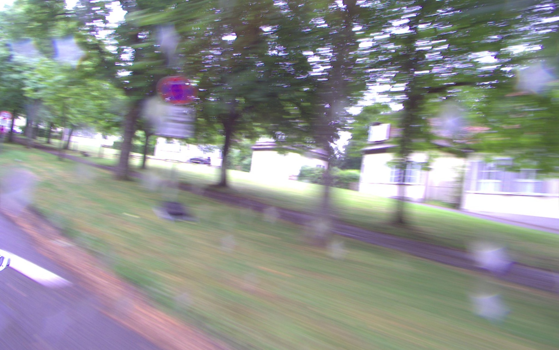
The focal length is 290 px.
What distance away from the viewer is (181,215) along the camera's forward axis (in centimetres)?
603

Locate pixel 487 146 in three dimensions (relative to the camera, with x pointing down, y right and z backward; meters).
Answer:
(-1.36, 8.05, -11.20)

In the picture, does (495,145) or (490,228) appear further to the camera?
(495,145)

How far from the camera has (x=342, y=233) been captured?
718 centimetres

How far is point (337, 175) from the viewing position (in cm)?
513

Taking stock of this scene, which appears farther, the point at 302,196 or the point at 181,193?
the point at 302,196

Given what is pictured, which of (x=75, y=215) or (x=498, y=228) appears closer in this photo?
(x=75, y=215)

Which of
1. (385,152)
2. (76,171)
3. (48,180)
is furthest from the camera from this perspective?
(385,152)

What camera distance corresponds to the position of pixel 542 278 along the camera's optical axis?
206 inches

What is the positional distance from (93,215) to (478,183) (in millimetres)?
19075

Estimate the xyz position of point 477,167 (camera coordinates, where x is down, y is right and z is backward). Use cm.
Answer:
(-90, 1175, -1716)

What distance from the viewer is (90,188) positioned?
8715 mm

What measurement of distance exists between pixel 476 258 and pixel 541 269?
1314 mm

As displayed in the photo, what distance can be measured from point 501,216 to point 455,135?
8.03 metres

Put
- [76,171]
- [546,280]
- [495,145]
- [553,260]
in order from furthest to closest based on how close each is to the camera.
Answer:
[76,171], [495,145], [553,260], [546,280]

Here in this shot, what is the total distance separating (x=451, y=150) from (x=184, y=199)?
10348mm

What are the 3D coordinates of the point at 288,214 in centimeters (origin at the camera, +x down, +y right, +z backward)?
(97, 27, -928)

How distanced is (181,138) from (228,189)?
7.73 meters

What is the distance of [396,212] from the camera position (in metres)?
9.18

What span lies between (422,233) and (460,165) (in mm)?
13074

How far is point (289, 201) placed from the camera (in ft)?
42.5

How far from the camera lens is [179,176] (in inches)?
787

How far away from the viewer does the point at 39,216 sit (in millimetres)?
6767
